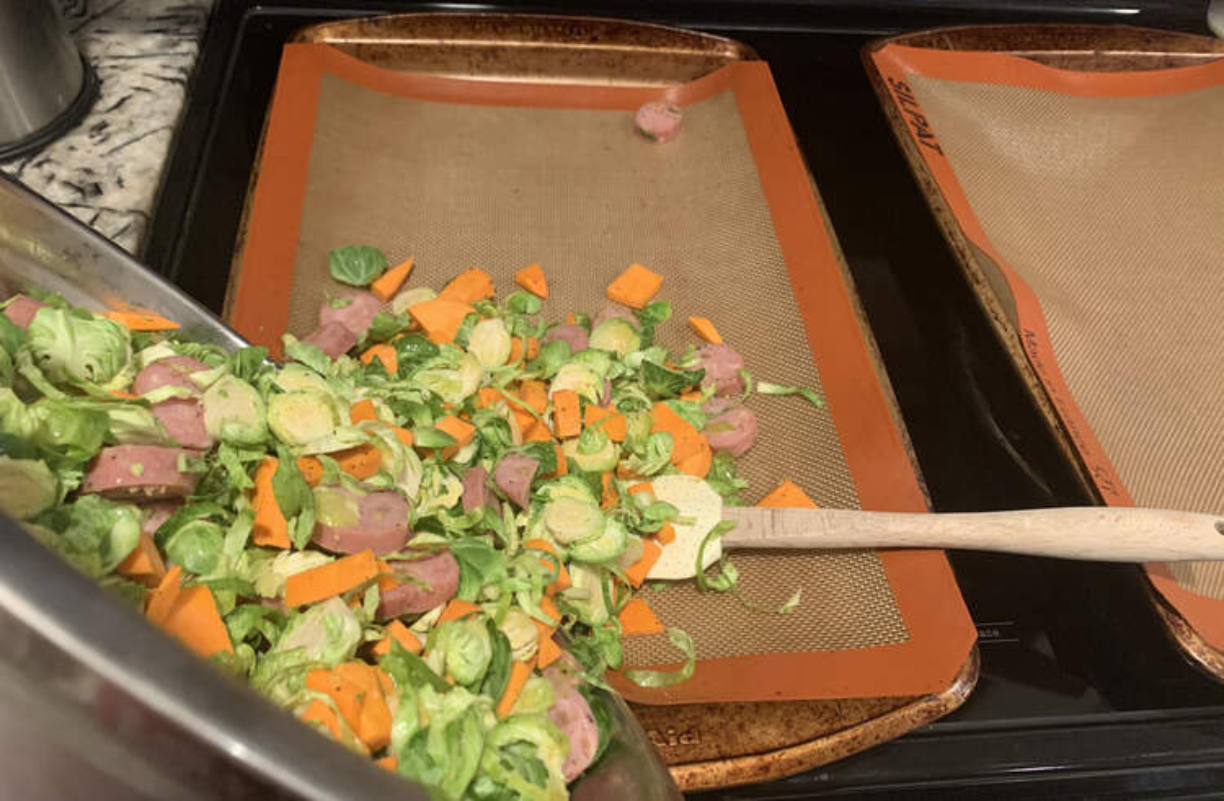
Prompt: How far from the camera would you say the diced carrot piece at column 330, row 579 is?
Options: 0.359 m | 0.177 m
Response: 0.359 m

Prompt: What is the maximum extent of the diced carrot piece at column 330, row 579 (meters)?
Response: 0.031 m

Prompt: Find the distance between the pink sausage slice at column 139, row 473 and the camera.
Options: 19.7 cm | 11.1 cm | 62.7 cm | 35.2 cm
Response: 35.2 cm

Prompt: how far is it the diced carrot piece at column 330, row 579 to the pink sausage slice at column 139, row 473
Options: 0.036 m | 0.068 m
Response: 0.068 m

